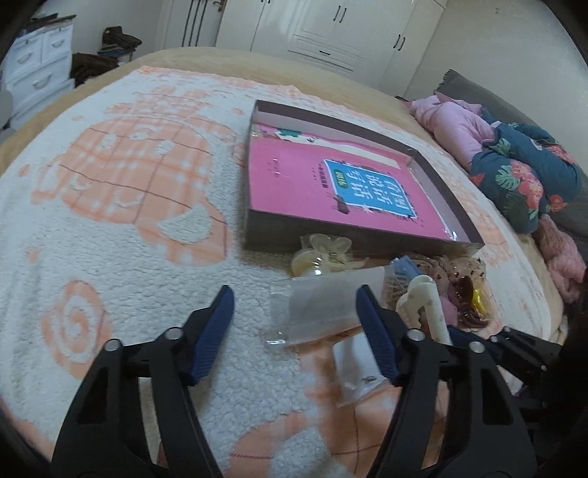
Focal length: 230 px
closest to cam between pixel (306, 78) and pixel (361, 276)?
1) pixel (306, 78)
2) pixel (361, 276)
2
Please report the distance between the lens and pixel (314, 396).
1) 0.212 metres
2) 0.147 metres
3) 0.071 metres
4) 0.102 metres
4
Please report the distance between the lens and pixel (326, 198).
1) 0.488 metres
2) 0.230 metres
2
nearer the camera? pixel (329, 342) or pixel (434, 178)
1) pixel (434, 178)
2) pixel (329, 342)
2
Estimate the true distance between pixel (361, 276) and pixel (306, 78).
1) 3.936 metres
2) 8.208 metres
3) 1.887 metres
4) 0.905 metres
4
